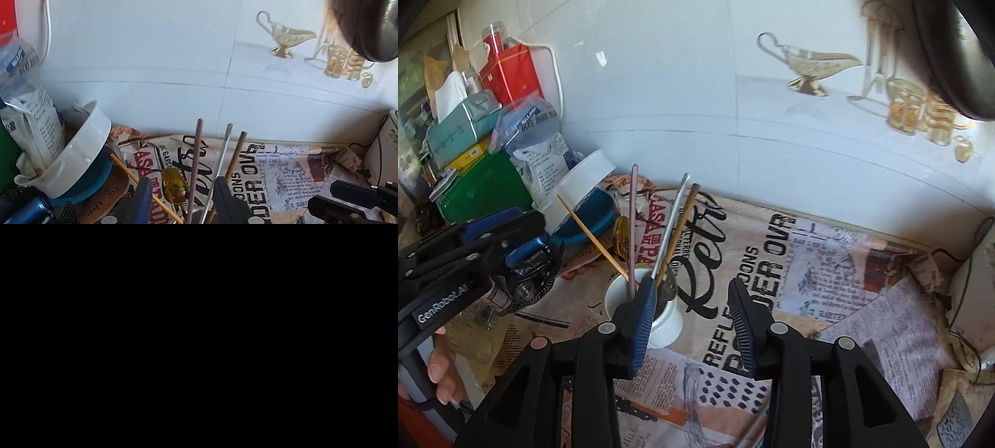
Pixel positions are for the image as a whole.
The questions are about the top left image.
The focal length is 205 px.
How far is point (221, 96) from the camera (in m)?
0.398
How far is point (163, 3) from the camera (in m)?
0.282
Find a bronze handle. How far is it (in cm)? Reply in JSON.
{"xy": [234, 160], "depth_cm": 25.7}
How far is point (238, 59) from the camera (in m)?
0.348
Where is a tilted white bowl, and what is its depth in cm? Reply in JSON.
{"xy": [80, 157], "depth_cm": 25.9}
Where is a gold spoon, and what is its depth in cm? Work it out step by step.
Pixel: (175, 185)
Endpoints: (165, 199), (188, 187)
Apparent size = √((188 − 165)² + (199 − 187)²) = 26 px
True size ≈ 3.2 cm
Distance from the camera = focal length × true size ÷ apparent size = 205 × 3.2 ÷ 26 = 25.2 cm
